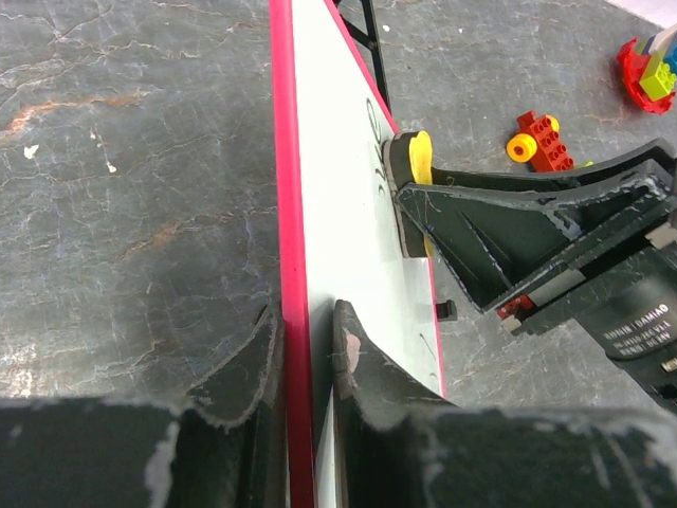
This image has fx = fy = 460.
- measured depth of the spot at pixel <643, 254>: 191 mm
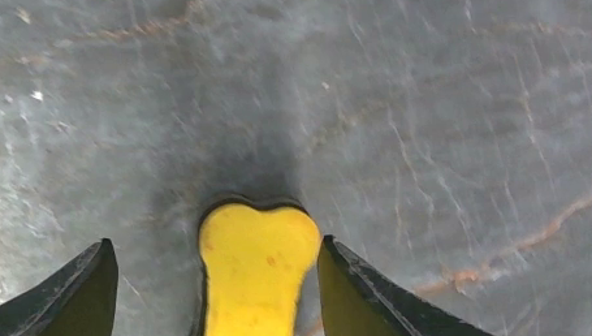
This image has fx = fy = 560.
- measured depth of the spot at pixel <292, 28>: 182 mm
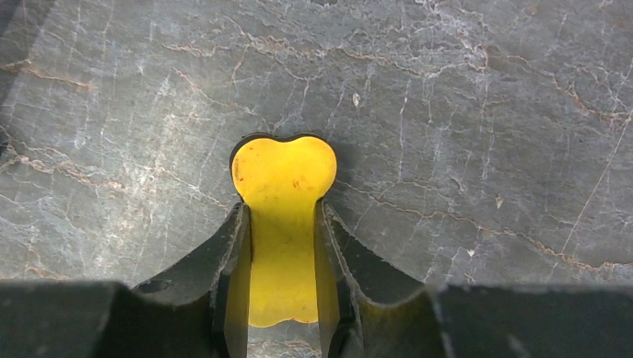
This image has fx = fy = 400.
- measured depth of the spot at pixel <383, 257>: 170 mm
